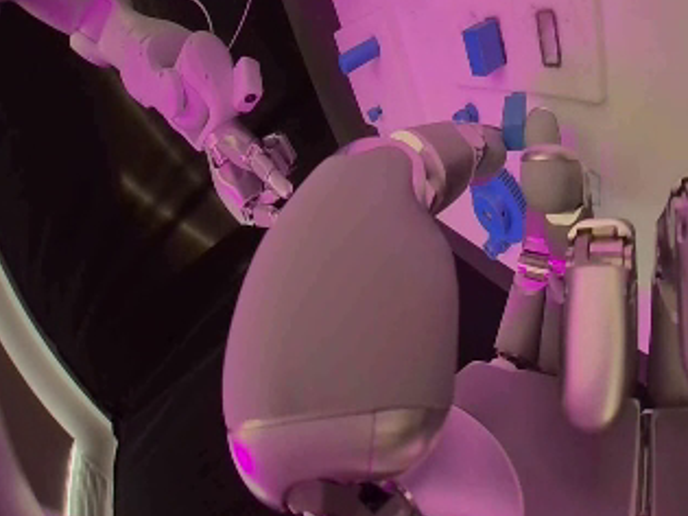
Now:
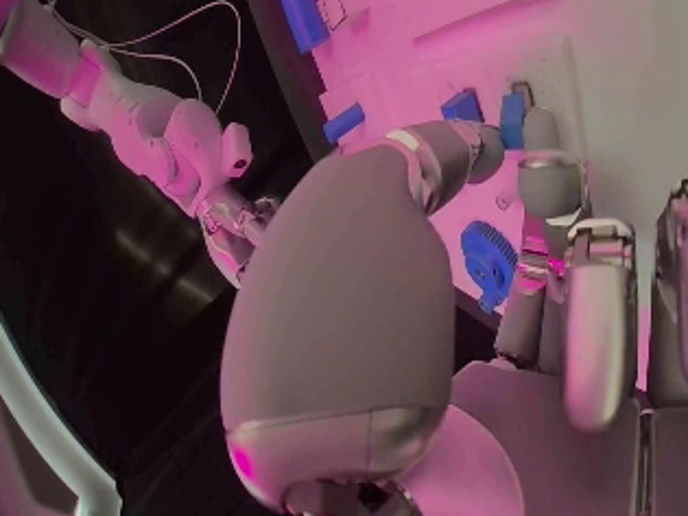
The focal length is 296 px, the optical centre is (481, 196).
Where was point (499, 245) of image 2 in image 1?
[509, 187]
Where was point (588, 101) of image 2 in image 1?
[612, 35]
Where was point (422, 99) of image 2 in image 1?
[442, 29]
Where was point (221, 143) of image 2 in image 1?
[232, 76]
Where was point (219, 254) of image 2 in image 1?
[225, 188]
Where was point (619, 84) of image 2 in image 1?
[644, 18]
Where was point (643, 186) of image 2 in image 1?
[662, 128]
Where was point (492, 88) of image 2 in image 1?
[516, 16]
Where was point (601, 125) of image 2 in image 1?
[624, 61]
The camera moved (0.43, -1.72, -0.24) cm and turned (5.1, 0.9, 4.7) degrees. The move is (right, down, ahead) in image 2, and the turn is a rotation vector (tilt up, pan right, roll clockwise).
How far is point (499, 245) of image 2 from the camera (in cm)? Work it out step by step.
In image 1: (509, 187)
Lens distortion: too large to triangulate
Depth by eye: about 22.0 cm
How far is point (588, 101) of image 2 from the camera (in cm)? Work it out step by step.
In image 1: (612, 35)
Lens distortion: too large to triangulate
Depth by eye: about 12.4 cm
